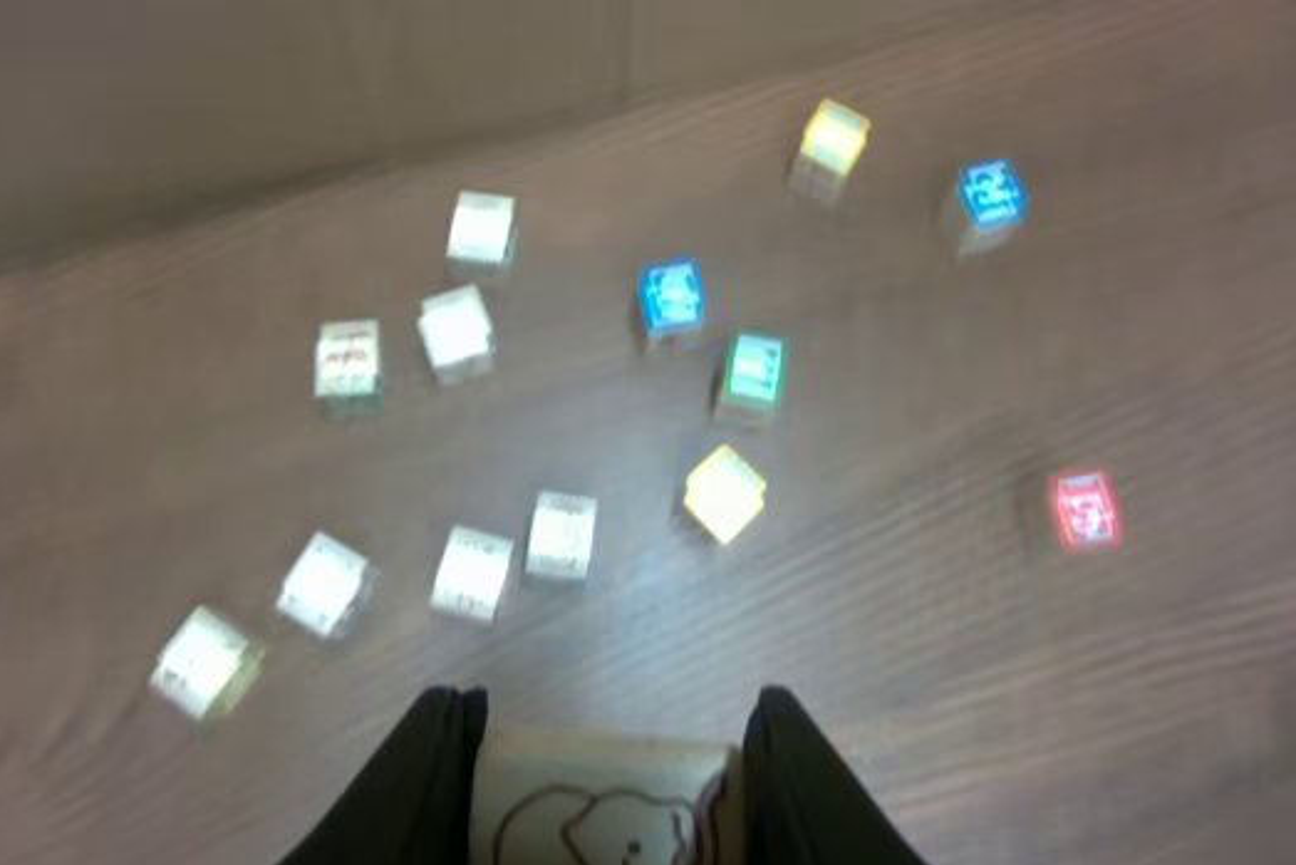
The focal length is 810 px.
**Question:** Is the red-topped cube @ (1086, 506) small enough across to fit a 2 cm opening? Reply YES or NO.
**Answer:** NO

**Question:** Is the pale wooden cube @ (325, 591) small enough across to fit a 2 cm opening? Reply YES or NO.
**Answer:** NO

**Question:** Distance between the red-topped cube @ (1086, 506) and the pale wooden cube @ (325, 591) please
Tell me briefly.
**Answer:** About 36 cm apart.

